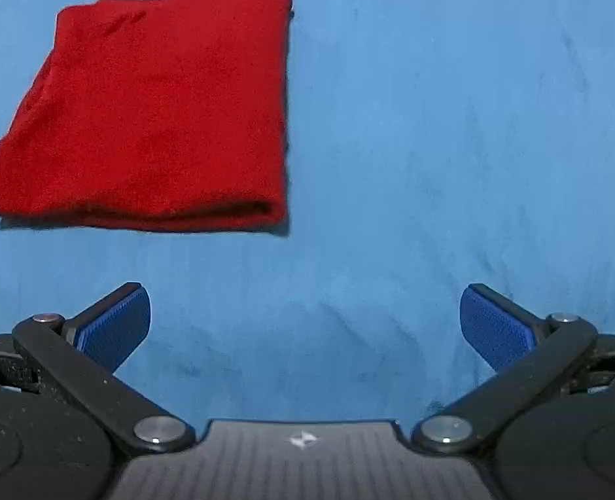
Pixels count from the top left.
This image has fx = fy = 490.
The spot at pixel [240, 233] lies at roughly 26.4 cm from the camera.
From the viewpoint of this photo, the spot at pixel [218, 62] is 31.8 cm away.
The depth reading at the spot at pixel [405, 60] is 34.9 cm.
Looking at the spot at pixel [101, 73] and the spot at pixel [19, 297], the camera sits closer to the spot at pixel [19, 297].
